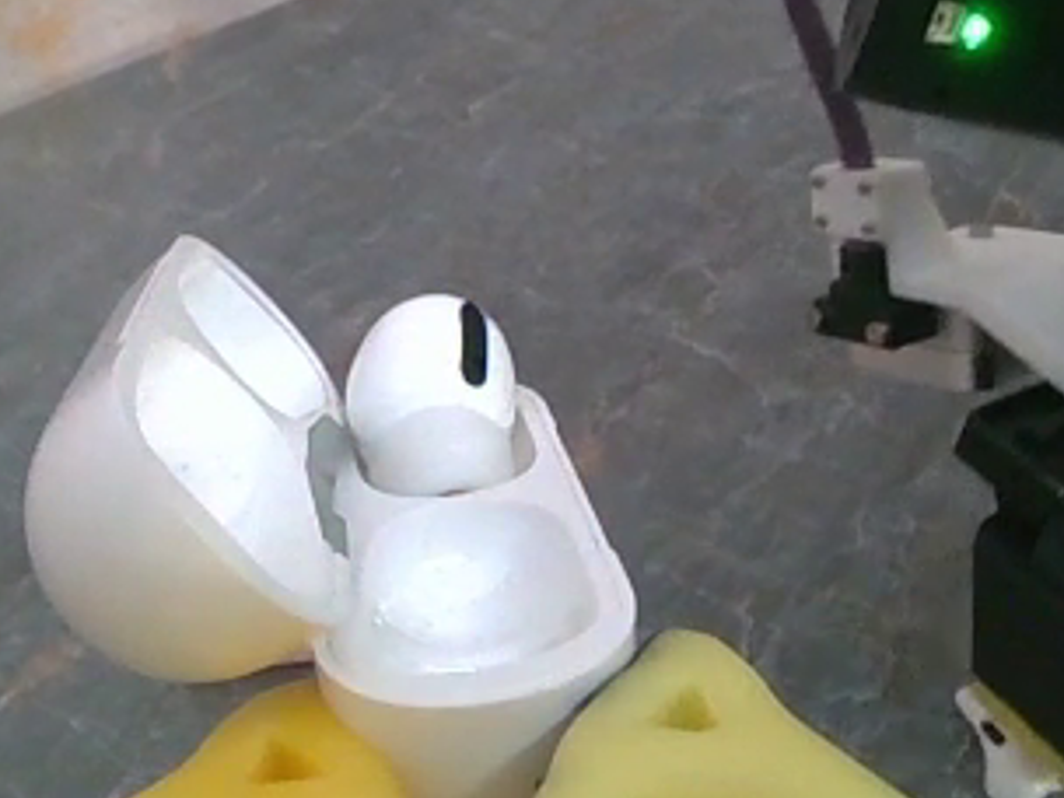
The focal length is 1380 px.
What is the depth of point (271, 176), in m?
0.569
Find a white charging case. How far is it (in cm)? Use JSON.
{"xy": [470, 600], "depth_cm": 8.8}
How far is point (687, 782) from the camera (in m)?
0.072
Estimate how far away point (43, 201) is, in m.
0.574
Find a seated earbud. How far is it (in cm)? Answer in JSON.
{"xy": [442, 383], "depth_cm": 11.3}
